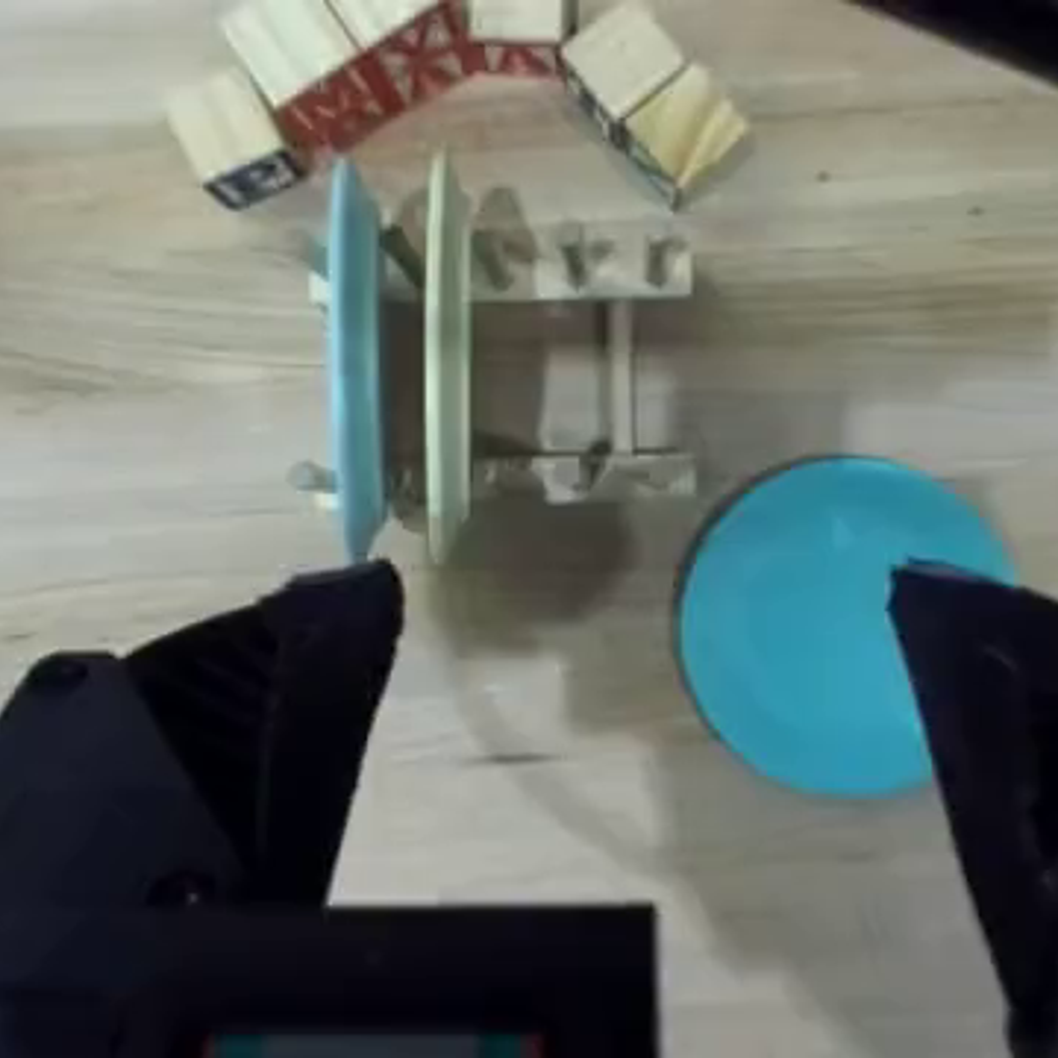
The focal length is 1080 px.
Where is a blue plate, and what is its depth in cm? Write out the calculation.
Location: (792, 662)
Edge pixels: (767, 774), (893, 466)
Apparent size = sqrt((893 - 767)^2 + (774 - 466)^2) = 333 px
True size: about 11.3 cm
Depth = focal length * true size / apparent size = 1080 * 11.3 / 333 = 36.6 cm
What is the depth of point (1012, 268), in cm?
37.1
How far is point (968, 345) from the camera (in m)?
0.372
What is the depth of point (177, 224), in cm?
36.9
